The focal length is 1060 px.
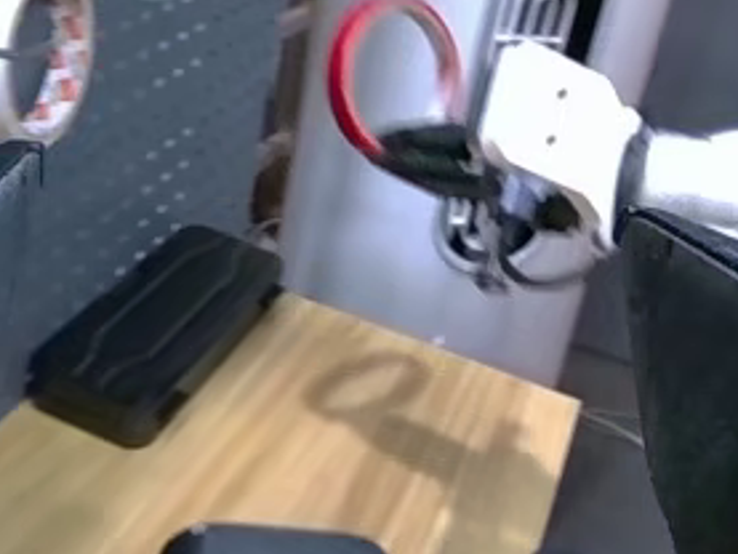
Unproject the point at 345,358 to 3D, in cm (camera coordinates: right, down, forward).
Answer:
(-1.6, 5.0, 67.2)

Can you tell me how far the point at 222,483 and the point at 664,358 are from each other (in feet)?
1.563

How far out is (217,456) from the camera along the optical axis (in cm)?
58.3

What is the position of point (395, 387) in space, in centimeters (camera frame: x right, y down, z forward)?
(1.4, 6.6, 65.2)

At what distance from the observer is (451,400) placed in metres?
0.644

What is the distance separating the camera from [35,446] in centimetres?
57.0

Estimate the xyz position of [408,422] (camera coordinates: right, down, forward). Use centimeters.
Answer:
(2.1, 8.2, 62.2)

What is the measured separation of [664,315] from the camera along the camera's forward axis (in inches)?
4.45

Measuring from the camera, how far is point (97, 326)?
1.945ft

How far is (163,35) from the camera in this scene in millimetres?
559

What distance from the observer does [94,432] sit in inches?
22.90

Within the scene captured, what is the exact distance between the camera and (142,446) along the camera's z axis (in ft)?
1.906

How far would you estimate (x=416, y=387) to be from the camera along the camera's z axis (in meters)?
0.651
